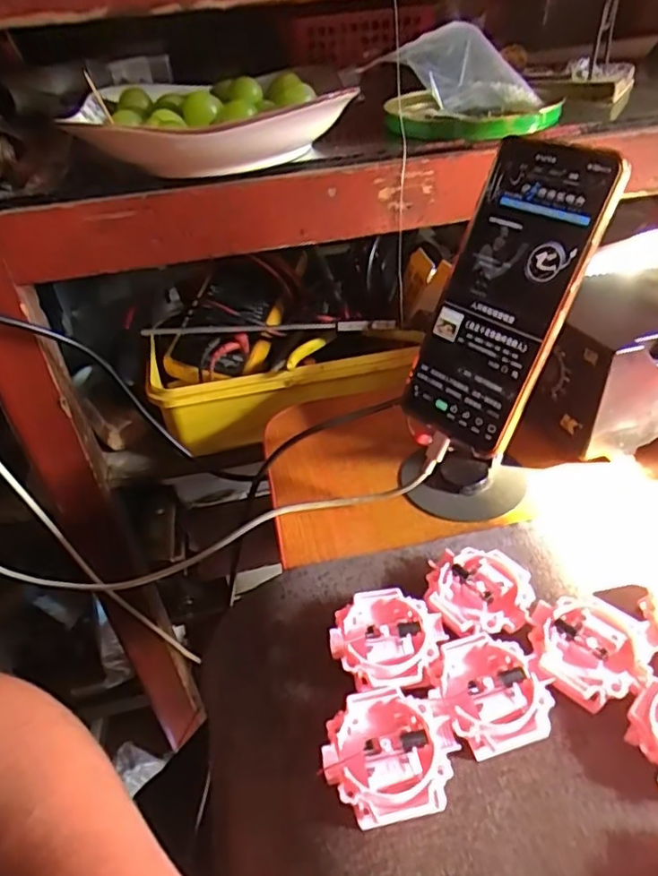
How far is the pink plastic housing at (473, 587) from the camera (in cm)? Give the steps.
Edge pixels: (424, 596), (535, 596)
Physical size across the view ≈ 5.9 cm
Apparent size = 535 − 424 = 111 px
Focal length ≈ 610 px
Distance from the camera = focal length × physical size / apparent size = 610 × 5.9 / 111 = 32.4 cm
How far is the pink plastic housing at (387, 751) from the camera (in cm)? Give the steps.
Edge pixels: (385, 688), (385, 826)
Physical size across the view ≈ 5.9 cm
Apparent size = 826 − 688 = 138 px
Distance from the camera = focal length × physical size / apparent size = 610 × 5.9 / 138 = 26.1 cm
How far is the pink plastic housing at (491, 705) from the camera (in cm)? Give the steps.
Edge pixels: (449, 641), (521, 748)
Physical size across the view ≈ 5.9 cm
Apparent size = √((521 − 449)² + (748 − 641)²) = 129 px
Distance from the camera = focal length × physical size / apparent size = 610 × 5.9 / 129 = 27.9 cm
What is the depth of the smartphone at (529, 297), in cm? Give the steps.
Edge pixels: (574, 143), (442, 433)
Physical size across the view ≈ 17.9 cm
Apparent size = √((574 − 442)² + (433 − 143)²) = 319 px
Distance from the camera = focal length × physical size / apparent size = 610 × 17.9 / 319 = 34.2 cm
